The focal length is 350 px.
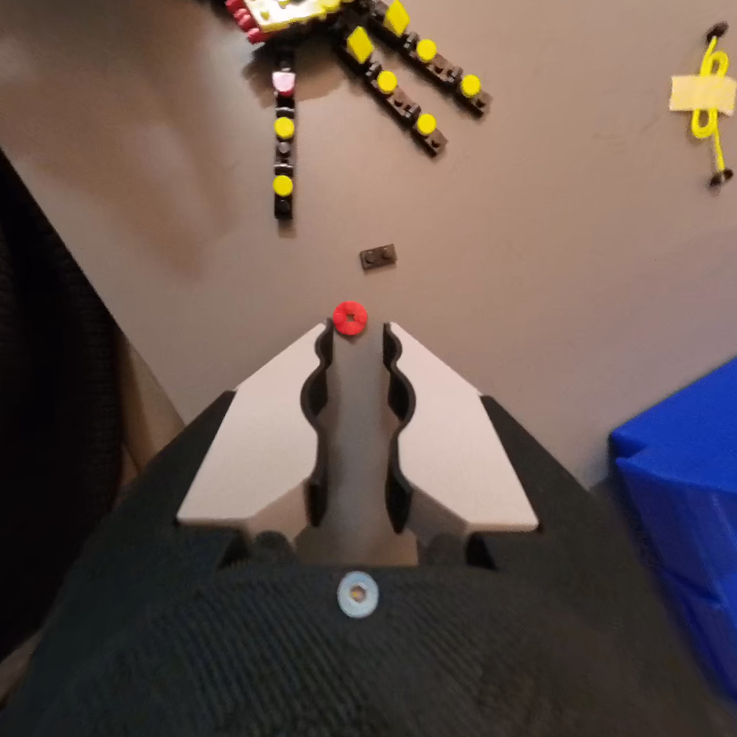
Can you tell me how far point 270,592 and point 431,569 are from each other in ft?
0.079

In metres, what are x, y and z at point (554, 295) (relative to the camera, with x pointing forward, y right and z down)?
(0.174, 0.093, -0.037)

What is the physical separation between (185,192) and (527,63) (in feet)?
0.554

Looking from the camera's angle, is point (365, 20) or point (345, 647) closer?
point (345, 647)

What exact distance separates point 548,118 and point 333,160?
10.5cm

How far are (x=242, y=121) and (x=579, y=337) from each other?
19.1 cm

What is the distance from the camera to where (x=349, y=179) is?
156 mm

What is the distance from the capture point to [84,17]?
134 mm

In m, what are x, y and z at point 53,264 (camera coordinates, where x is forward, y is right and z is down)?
(0.148, -0.140, -0.047)

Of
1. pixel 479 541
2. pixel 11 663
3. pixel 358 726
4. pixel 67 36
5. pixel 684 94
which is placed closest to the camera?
pixel 358 726

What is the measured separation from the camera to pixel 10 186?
0.462ft

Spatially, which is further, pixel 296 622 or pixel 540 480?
pixel 540 480

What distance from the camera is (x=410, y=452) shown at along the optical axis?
0.255 ft

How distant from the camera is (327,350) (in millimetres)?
125

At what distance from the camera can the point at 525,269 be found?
0.171 m

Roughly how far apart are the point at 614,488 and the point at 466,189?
17.4 cm

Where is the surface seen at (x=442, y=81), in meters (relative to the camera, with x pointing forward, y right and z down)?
(0.151, 0.033, -0.129)

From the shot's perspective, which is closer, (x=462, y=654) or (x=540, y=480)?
(x=462, y=654)

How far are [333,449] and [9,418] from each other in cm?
13.5

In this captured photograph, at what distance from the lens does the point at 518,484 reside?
7.2cm

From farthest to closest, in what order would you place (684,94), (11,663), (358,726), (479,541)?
(11,663)
(684,94)
(479,541)
(358,726)

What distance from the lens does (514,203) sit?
166 millimetres

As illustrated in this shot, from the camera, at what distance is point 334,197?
0.156 m
